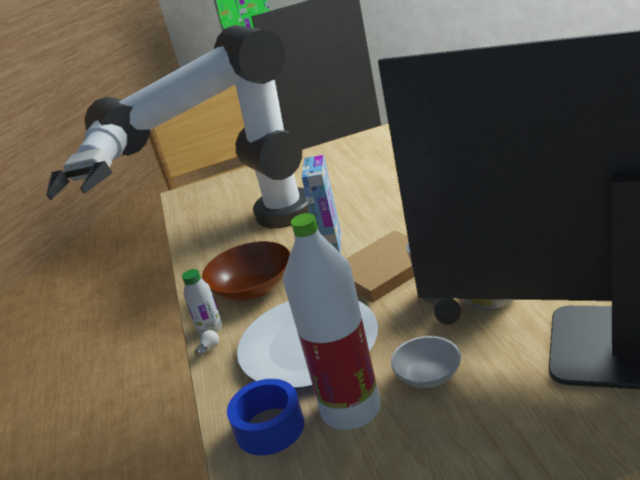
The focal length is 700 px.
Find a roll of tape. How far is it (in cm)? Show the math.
Location: (270, 431)
Endpoints: (254, 382), (277, 452)
Span in the image = sqrt((277 - 254)**2 + (452 - 382)**2) = 74 px
Actual span ~ 10.7 cm
Distance = focal length * actual span / span in the image = 700 * 10.7 / 74 = 101.2 cm
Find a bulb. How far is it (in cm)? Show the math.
Location: (207, 343)
Endpoints: (201, 356), (213, 332)
Span in the image = sqrt((213 - 201)**2 + (356 - 332)**2) = 27 px
Actual span ~ 4.4 cm
Distance = focal length * actual span / span in the image = 700 * 4.4 / 27 = 114.1 cm
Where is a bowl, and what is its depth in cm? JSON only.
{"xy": [247, 270], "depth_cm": 136.8}
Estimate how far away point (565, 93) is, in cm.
82.0
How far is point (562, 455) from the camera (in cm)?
85.3
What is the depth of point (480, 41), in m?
3.431
